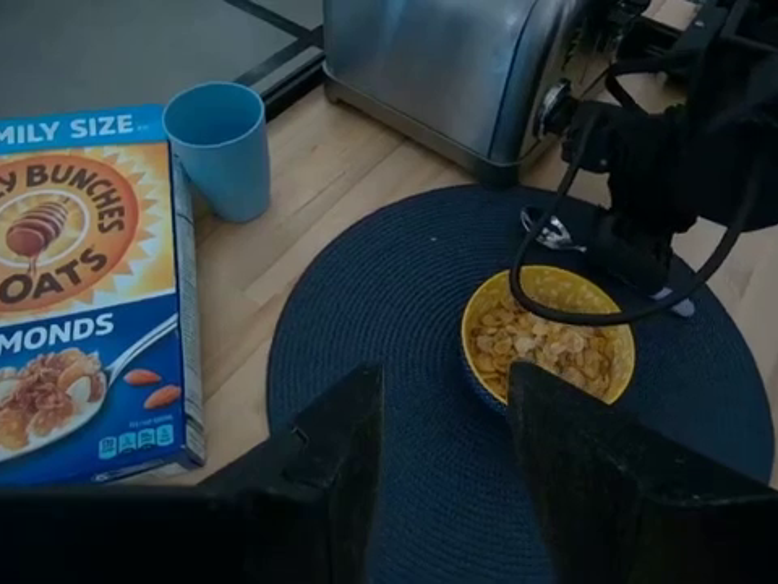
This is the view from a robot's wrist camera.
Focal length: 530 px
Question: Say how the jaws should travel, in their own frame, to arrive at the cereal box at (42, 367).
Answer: The TCP reaches the cereal box at (42, 367) after a tool-frame translation of 0.250 m left, 0.105 m down and 0.209 m forward.

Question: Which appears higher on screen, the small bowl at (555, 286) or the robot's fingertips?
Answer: The small bowl at (555, 286) is higher in the image.

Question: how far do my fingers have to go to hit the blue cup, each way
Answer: The move that takes the tool tip to the blue cup, in its own frame, is 0.172 m left, 0.051 m up and 0.372 m forward.

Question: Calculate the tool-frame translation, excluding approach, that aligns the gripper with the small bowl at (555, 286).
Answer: To center the small bowl at (555, 286) on the tool axis, the gripper moves 0.103 m right and 0.074 m down.

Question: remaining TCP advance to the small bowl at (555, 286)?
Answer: The forward offset of the small bowl from the gripper's fingertips along the gripper's pointing direction is 0.284 m.

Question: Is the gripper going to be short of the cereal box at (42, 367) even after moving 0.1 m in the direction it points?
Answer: Yes

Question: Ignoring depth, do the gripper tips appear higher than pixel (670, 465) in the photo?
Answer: Yes.

